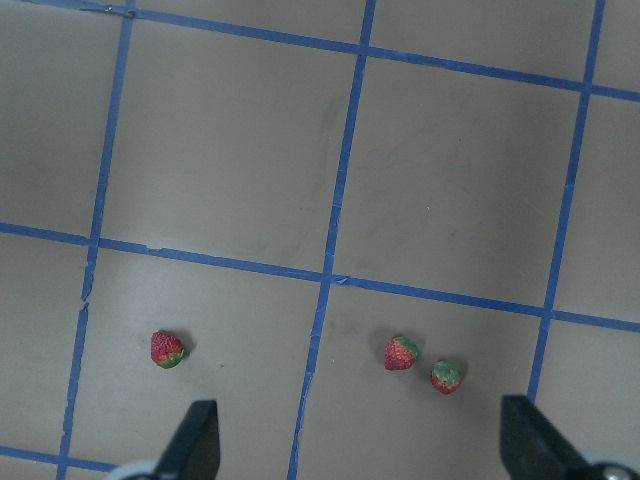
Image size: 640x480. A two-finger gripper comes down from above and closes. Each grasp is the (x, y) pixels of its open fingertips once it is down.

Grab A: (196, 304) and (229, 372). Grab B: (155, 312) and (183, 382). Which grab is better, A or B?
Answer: B

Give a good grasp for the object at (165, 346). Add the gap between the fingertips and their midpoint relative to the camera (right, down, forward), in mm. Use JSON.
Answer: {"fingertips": [[156, 374], [179, 323]], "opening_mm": 59, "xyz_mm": [-159, 112, 482]}

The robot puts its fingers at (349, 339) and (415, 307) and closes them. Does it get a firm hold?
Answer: No

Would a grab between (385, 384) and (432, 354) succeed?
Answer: No

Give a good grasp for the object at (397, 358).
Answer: [[374, 366], [422, 337]]

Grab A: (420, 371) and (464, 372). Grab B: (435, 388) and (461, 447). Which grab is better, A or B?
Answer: A

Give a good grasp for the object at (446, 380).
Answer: [[423, 389], [463, 358]]

